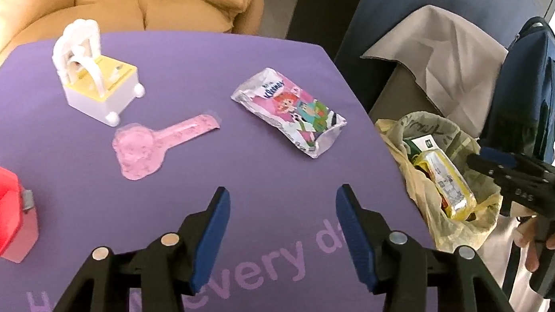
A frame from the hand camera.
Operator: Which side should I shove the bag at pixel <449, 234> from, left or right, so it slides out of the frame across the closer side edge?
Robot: left
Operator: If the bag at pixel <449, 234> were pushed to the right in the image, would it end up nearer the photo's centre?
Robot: no
